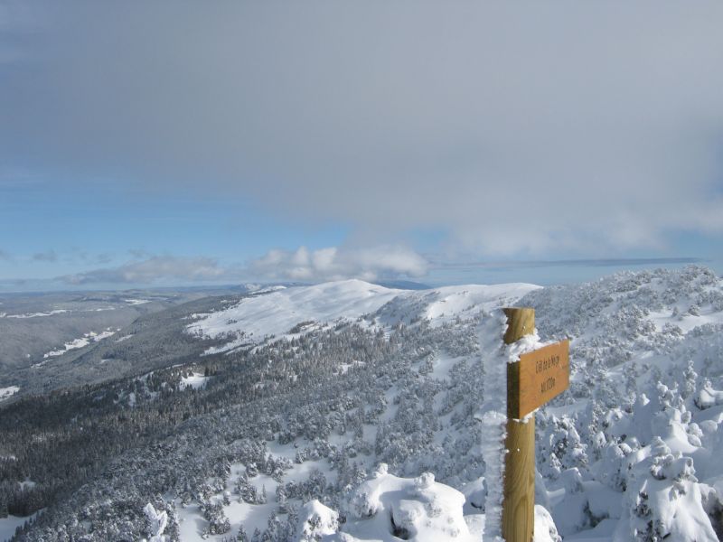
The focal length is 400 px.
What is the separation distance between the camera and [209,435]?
65625mm

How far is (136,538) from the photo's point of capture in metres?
34.4

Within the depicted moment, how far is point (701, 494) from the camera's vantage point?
7.48 m

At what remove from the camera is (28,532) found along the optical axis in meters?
60.6

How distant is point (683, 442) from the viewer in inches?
393

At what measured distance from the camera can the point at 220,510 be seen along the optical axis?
37062 mm

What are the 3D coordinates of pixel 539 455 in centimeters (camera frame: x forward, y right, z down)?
(1916, 861, 896)

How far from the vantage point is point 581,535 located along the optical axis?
32.6ft

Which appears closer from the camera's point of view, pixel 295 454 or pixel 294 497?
pixel 294 497

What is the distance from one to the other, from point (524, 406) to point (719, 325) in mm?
40800

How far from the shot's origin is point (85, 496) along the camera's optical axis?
192ft

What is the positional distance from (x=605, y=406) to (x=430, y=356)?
1686 inches

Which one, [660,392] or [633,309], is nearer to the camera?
[660,392]

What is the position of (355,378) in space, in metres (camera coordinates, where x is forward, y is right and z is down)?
(70.88, -1.05, 19.36)

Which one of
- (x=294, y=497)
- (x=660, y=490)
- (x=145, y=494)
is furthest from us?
(x=145, y=494)

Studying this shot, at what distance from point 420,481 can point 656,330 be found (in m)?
40.1

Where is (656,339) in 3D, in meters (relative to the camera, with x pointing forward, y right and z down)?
(36.72, 27.41, 6.34)

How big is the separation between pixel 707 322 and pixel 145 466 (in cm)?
7629

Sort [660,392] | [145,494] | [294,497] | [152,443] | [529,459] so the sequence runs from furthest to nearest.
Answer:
[152,443]
[145,494]
[294,497]
[660,392]
[529,459]

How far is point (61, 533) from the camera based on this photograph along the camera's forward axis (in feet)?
150

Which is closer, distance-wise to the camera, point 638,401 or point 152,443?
point 638,401

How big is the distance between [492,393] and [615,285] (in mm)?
68367

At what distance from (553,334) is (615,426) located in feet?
123
